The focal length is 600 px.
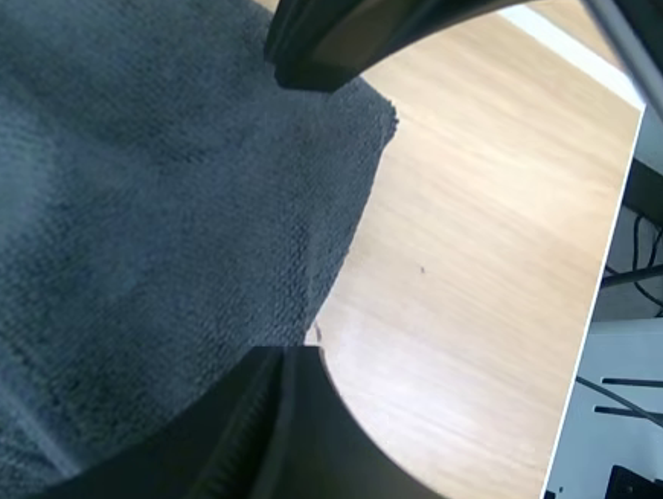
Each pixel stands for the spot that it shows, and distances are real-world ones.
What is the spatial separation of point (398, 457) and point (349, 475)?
0.139 m

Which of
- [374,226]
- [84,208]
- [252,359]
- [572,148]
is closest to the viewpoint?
[252,359]

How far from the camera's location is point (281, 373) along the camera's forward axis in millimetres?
106

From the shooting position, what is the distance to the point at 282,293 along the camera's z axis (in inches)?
6.66

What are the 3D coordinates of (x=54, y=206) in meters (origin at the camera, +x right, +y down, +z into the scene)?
(-0.068, -0.011, 0.147)

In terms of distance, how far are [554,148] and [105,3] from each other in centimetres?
17.6

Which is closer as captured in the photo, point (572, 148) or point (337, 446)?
point (337, 446)

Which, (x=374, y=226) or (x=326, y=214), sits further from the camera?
(x=374, y=226)

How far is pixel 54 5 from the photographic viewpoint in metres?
0.167

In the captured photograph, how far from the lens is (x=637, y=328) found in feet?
2.424

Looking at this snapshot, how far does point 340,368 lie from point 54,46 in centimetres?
13.0

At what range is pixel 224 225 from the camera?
0.170 metres

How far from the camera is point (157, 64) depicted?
176 mm

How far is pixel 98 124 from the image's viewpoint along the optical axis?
166 millimetres

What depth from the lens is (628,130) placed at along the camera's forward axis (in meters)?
0.258

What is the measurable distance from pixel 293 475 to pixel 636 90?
0.860 feet

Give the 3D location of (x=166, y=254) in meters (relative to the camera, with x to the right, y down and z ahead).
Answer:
(-0.044, 0.001, 0.161)

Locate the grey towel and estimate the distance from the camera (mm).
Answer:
(80, 165), 155 mm
